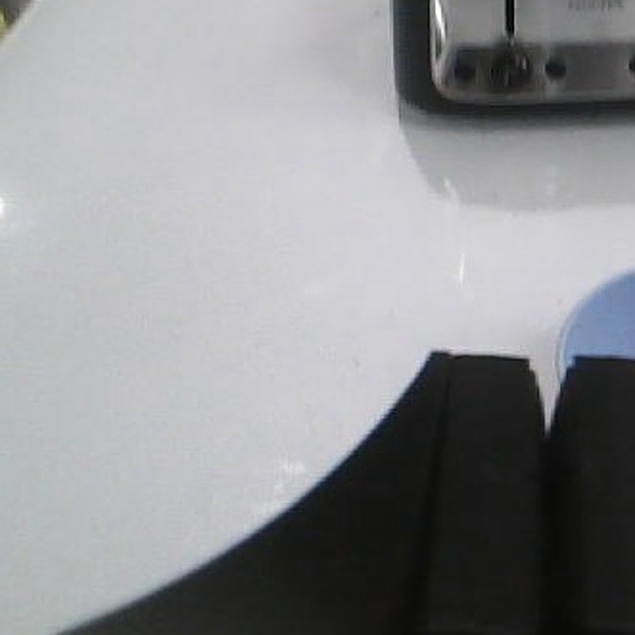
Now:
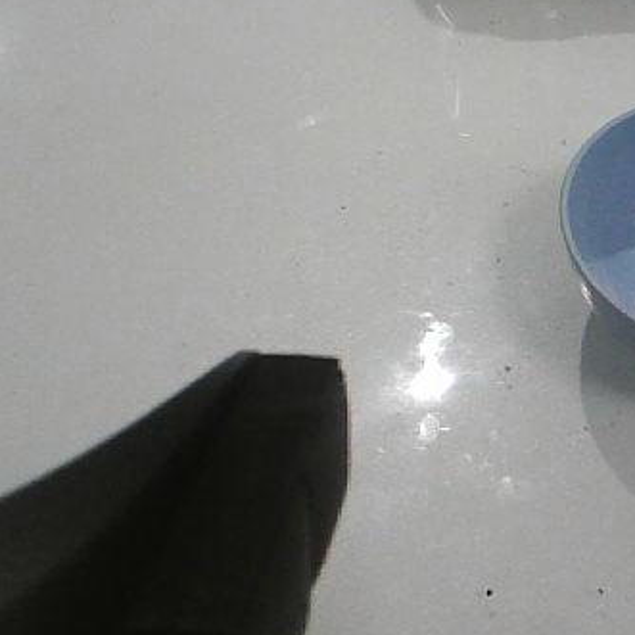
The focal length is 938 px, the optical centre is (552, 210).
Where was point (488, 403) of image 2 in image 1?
hidden
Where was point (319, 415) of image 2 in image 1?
on the gripper
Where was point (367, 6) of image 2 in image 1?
[382, 184]
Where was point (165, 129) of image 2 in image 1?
[195, 294]
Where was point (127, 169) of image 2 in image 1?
[158, 331]
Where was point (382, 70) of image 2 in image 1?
[395, 240]
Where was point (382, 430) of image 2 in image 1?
hidden
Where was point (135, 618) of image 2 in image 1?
on the gripper
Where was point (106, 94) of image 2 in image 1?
[142, 264]
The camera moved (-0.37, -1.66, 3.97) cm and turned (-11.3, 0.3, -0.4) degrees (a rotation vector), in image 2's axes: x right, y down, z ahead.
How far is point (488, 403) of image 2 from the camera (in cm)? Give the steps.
Match in image 1: hidden, so can't triangulate
Depth by eye: about 37.1 cm
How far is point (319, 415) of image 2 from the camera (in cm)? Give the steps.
Match in image 1: it moves with the camera, so can't triangulate
Depth by eye: about 10.2 cm
